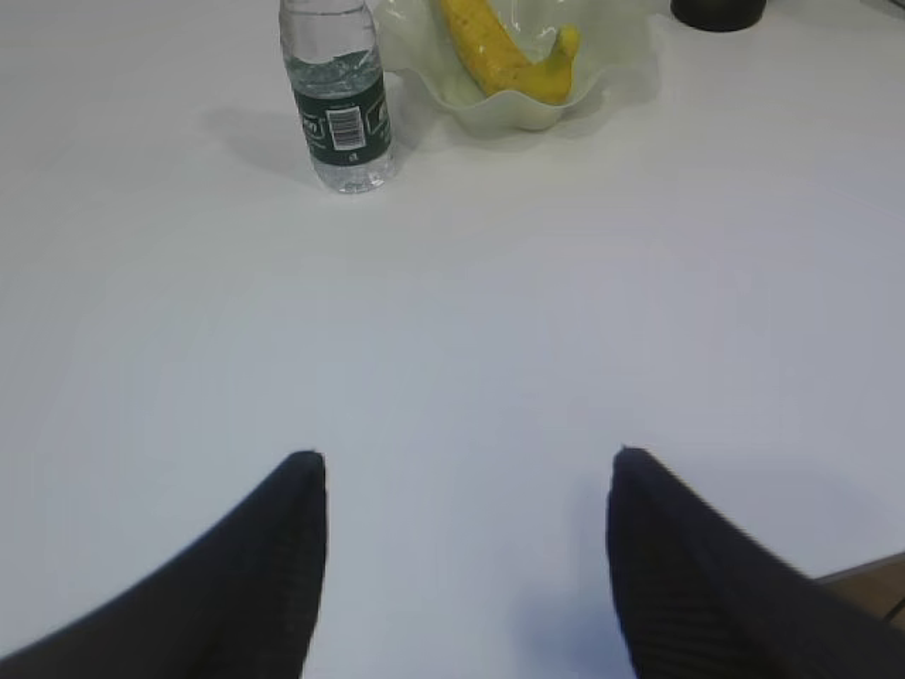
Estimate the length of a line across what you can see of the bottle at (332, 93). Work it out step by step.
Real size ≈ 5.5 cm
Edge pixels: (296, 100), (384, 84)
Size in pixels = √((384 - 296)² + (100 - 84)²) = 89 px
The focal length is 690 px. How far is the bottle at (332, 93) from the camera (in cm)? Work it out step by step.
Distance from the camera = focal length × real size / size in pixels = 690 × 5.5 / 89 = 42.6 cm
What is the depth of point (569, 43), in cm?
44.6
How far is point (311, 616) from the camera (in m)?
0.11
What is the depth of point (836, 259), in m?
0.42
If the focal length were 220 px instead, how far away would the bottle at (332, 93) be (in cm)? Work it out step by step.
Distance from the camera = focal length × real size / size in pixels = 220 × 5.5 / 89 = 13.6 cm
